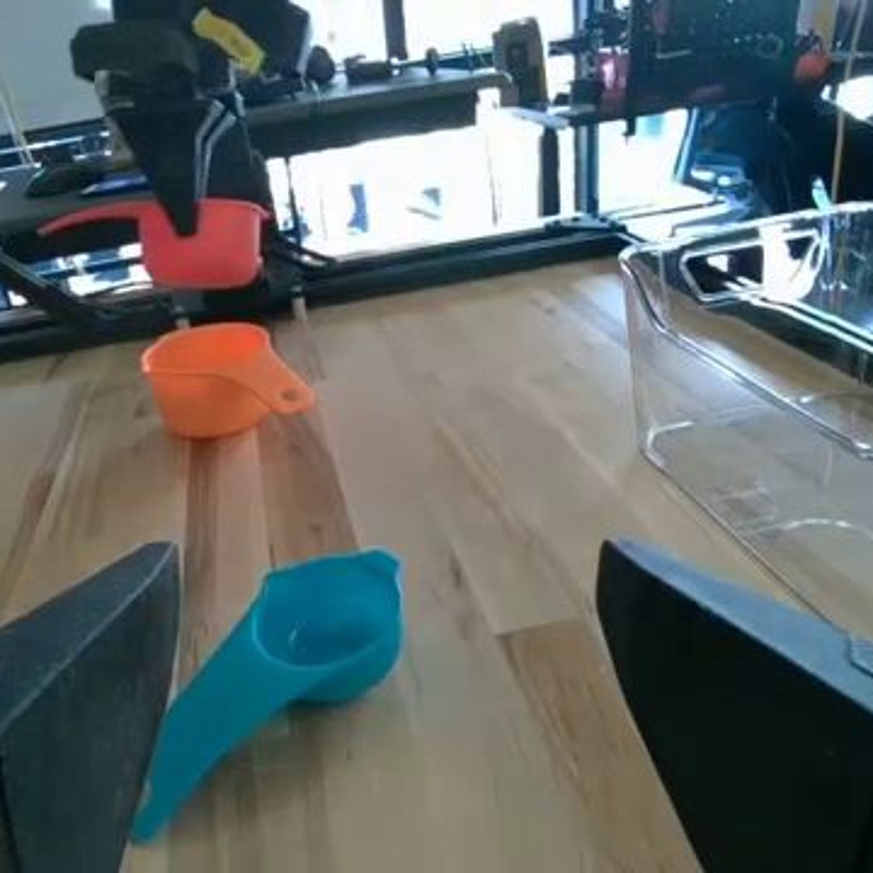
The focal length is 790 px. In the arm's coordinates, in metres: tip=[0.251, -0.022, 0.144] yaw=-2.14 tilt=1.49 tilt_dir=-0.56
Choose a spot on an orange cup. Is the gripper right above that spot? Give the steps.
Orange cup: at (224, 384)
Spot straight below the gripper: below the image
Error right in the image ≈ -0.087 m
Error up in the image ≈ 0.371 m
Image right, in the arm's axes = (cos(yaw), sin(yaw)) = (cos(-2.14), sin(-2.14)) = (-0.539, -0.842)
Image up, in the arm's axes = (-sin(yaw), cos(yaw)) = (0.842, -0.539)
Move = error right × image right + error up × image up = -0.087 × (-0.539, -0.842) + 0.371 × (0.842, -0.539) = (0.359, -0.127) m
New position = tip + move = (0.251, -0.022) + (0.359, -0.127) = (0.610, -0.149) m
Distance to move = √(0.359² + (-0.127)²) = 0.381 m
Lined up (within 0.02 m)? 0.381 ≥ 0.02, so no
